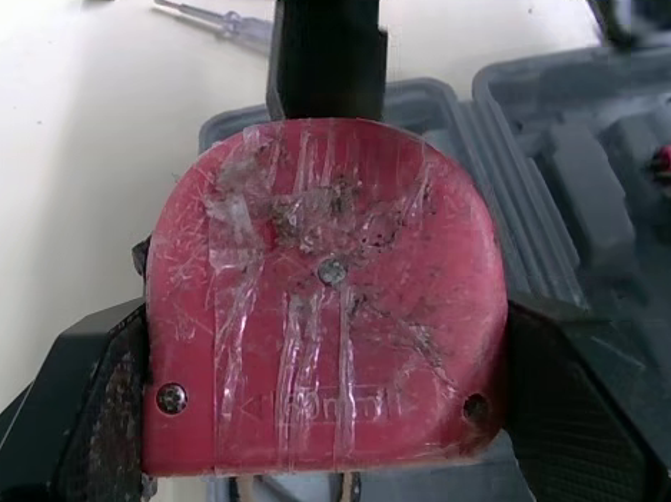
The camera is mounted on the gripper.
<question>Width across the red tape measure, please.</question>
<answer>~2.3 in</answer>
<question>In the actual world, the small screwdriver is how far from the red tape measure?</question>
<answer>~11.6 in</answer>
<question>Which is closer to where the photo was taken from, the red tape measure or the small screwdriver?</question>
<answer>the red tape measure</answer>
